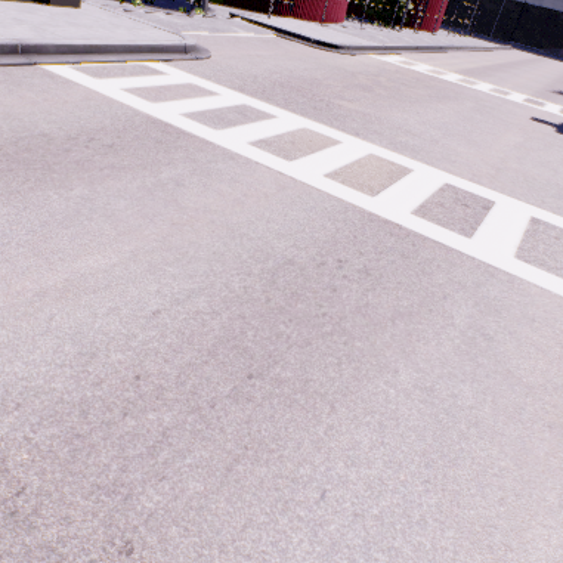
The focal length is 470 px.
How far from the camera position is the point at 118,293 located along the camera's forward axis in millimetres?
3806

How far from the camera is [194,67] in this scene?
430 inches

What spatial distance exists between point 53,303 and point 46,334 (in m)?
0.34

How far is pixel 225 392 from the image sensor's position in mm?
3197

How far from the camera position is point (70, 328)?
3.40 metres

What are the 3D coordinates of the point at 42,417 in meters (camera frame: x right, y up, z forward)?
(-1.35, -0.76, 2.80)

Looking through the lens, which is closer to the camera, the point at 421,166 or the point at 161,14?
the point at 421,166

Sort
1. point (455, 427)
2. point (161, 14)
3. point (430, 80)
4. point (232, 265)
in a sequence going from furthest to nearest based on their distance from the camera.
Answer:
point (430, 80), point (161, 14), point (232, 265), point (455, 427)

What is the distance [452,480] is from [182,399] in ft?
5.77

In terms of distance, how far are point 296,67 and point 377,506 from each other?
13.4 metres

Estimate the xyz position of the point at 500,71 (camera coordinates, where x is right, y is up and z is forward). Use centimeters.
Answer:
(1272, 1224, 2623)

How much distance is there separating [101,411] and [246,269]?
6.25ft

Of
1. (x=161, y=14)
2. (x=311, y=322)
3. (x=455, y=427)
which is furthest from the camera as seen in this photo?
(x=161, y=14)

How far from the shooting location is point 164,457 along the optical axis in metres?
2.74

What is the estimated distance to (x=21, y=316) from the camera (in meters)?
3.40

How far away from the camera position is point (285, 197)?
19.4 ft

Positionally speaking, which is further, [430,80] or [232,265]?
[430,80]

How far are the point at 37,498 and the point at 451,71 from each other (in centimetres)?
2344

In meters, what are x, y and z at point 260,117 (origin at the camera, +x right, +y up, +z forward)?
(-0.37, 3.07, 8.62)

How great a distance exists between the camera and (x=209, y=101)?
8811mm

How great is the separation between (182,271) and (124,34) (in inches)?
371

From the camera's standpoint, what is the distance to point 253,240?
4.89 m
